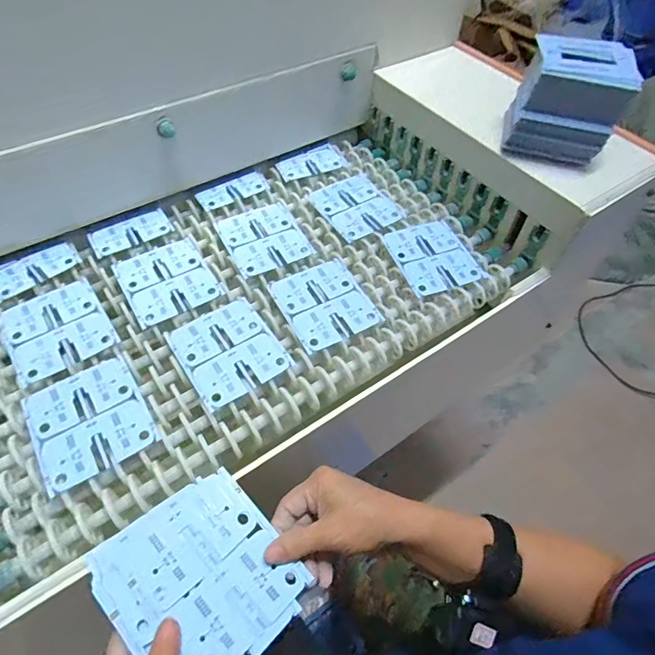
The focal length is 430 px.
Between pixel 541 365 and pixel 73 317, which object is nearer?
pixel 73 317

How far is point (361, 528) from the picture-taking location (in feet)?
1.099

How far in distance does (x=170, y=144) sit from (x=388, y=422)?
103.0cm

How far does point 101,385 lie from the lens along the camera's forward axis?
0.463 meters

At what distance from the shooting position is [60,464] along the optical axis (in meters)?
0.414

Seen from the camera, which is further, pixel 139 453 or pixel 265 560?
pixel 139 453

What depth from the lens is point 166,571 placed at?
13.14 inches

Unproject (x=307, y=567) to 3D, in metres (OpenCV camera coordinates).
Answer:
(-0.016, 0.194, 0.343)

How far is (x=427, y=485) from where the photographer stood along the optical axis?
1.388 meters

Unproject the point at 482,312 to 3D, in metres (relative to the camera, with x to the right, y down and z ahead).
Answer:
(0.210, -0.021, 0.578)

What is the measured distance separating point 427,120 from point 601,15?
2.178 metres

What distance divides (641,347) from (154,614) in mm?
1999

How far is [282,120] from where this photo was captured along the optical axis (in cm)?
69.7

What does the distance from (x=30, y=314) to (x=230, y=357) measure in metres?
0.247

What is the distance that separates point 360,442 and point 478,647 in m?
1.029

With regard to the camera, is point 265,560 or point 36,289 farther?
point 36,289

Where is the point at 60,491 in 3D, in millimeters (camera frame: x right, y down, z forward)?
(-245, 151, 399)

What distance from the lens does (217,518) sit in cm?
35.7

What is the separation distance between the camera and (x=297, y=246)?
60.1 cm

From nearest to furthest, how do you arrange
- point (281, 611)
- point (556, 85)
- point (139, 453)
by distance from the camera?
point (281, 611) → point (139, 453) → point (556, 85)

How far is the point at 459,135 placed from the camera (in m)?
0.623

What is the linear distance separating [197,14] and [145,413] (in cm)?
91.1

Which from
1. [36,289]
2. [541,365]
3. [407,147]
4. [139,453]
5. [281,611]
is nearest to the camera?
[281,611]
